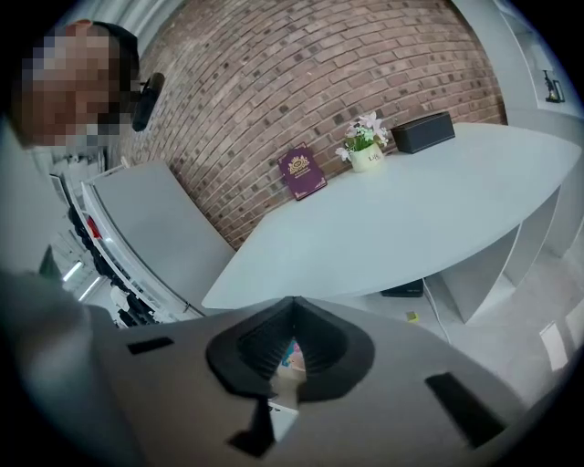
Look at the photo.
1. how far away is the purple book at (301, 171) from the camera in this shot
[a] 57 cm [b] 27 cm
a
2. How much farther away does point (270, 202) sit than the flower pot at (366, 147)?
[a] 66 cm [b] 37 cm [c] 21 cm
b
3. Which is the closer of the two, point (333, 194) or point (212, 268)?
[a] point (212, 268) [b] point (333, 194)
b
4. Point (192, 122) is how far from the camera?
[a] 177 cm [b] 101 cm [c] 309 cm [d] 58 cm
d
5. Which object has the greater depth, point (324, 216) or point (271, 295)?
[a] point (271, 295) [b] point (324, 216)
b
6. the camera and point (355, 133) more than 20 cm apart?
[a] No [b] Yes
b
